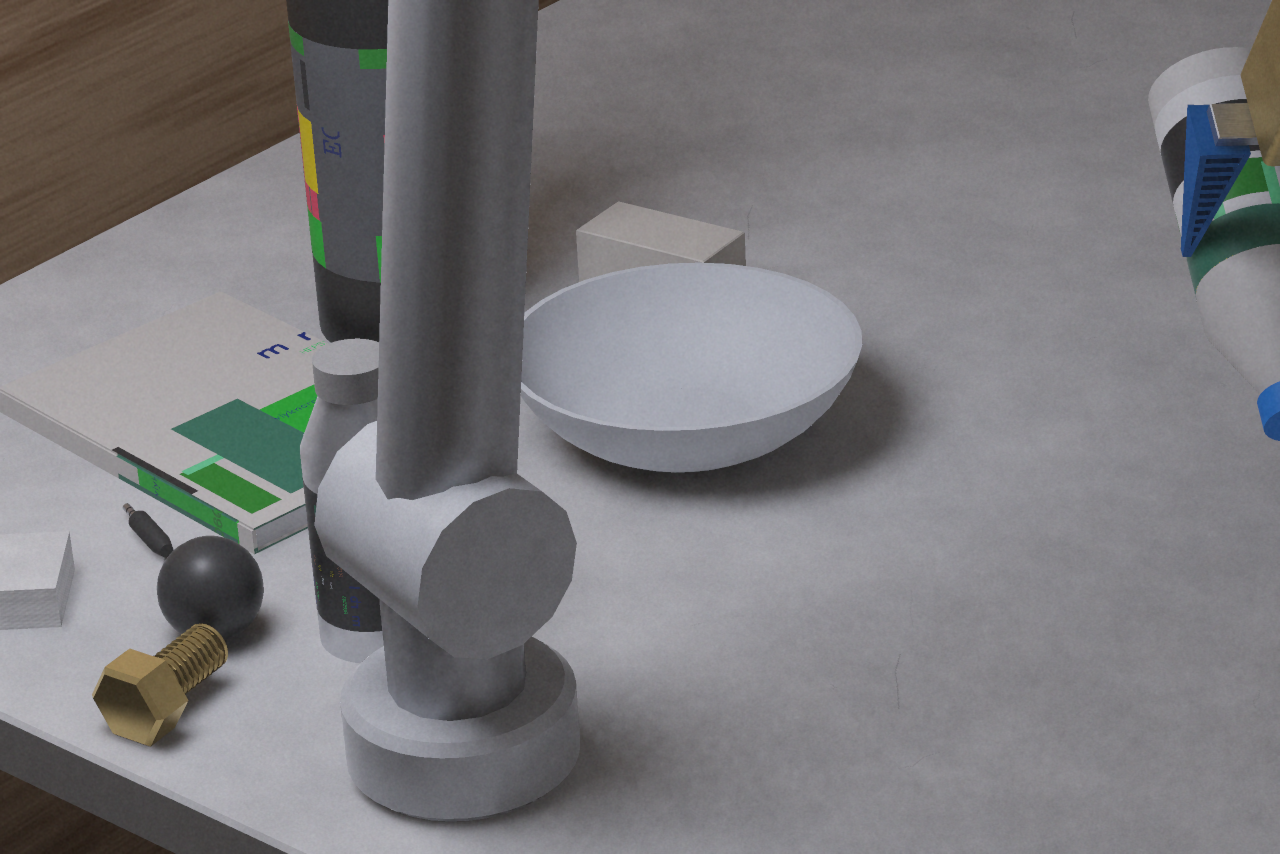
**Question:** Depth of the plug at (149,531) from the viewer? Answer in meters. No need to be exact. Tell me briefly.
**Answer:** The plug at (149,531) sits about 1.5m away.

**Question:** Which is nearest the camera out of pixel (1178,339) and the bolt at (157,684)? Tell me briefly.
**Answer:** Should be the bolt at (157,684).

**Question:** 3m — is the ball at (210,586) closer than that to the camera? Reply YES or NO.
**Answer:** YES

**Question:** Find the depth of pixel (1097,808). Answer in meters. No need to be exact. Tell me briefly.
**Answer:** It's about 1.3m away.

